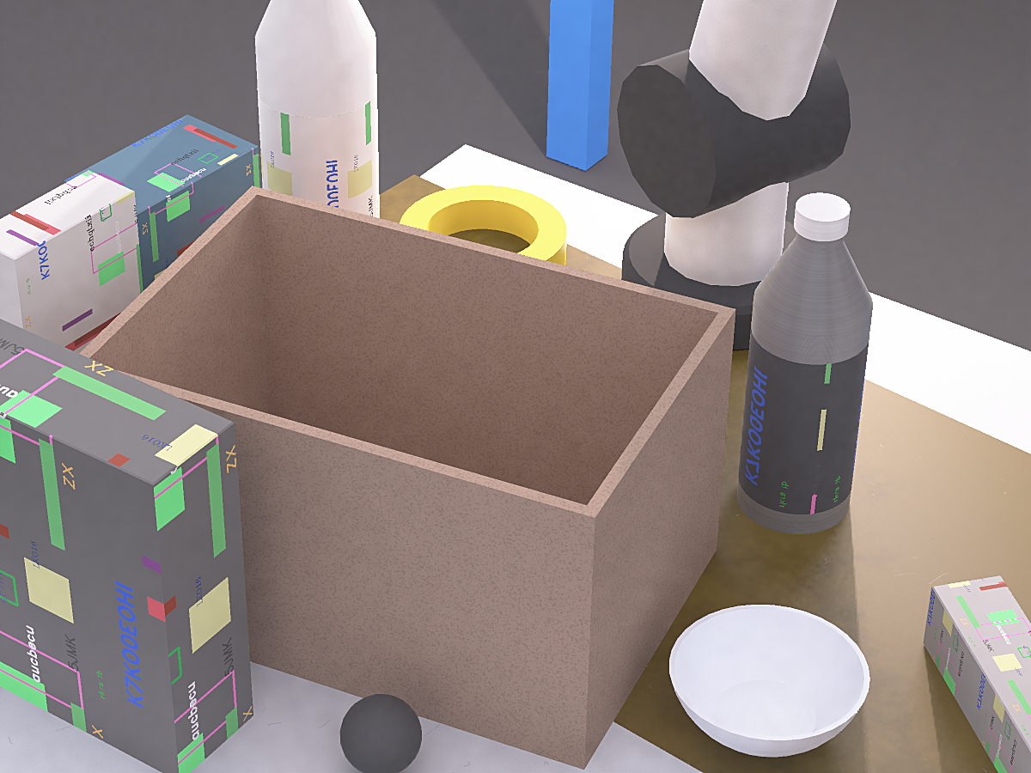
[INFO] foreground pick, the ball at (381, 734) vs the surface at (356, 405): ball at (381, 734)
[INFO] Euclidean the ball at (381, 734)–the bottle at (805, 377) (m): 0.32
[INFO] camera-nearest of the surface at (128, 506) and the surface at (696, 541): surface at (128, 506)
[INFO] viewer distance to the bottle at (805, 377) (m): 1.41
[INFO] distant one of the surface at (881, 14), the surface at (197, 563): surface at (881, 14)
[INFO] the bowl at (768, 678) depth estimate (m): 1.37
[INFO] distance from camera to the surface at (605, 353) (m): 1.41
